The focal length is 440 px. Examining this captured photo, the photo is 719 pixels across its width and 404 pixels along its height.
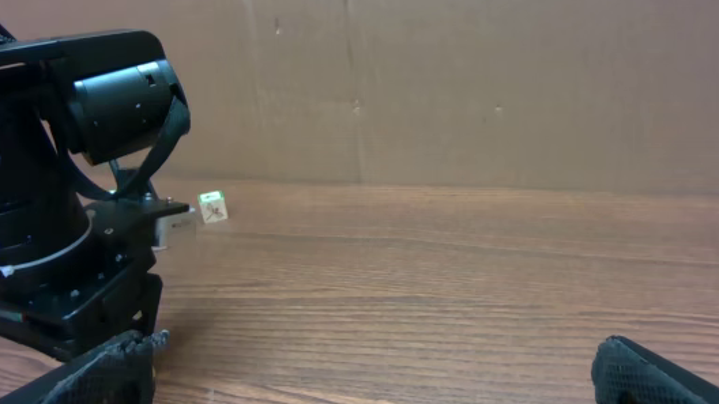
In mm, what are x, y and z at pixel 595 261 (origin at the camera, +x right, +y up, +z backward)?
(240, -61, -434)

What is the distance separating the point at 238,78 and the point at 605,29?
48.5cm

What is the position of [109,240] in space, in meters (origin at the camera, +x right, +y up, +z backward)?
(-0.155, -0.024, -0.283)

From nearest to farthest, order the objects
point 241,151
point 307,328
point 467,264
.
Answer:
1. point 307,328
2. point 467,264
3. point 241,151

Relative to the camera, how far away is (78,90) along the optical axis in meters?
0.23

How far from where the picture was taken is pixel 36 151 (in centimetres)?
23.7

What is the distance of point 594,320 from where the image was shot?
36.1 cm

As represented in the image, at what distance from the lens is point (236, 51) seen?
627mm

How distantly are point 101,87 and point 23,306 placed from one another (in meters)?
0.13

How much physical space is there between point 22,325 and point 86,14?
579mm

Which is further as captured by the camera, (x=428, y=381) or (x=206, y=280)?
(x=206, y=280)

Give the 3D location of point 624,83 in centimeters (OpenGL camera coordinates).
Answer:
(32.4, 14.5, -51.6)

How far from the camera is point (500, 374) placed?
1.053ft

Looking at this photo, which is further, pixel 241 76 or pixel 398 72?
pixel 241 76

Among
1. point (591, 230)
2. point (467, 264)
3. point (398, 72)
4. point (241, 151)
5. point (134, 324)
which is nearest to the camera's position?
point (134, 324)

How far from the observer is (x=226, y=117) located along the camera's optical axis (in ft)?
2.22

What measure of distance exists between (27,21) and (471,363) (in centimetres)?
81.6

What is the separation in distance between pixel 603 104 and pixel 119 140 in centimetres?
52.8

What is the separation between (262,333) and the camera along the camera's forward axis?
38.4cm

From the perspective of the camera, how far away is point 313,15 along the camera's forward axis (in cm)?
57.7

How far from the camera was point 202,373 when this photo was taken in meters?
0.35

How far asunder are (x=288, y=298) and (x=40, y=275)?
0.21 m

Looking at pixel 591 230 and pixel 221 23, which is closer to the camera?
pixel 591 230
